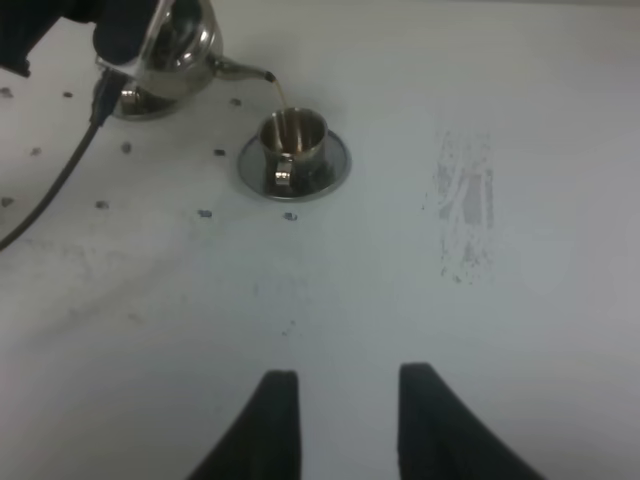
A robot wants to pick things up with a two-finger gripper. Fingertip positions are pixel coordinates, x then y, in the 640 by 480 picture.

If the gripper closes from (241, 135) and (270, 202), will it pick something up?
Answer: No

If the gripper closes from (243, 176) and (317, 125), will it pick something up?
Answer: Yes

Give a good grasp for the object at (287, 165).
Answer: [[239, 153], [341, 163]]

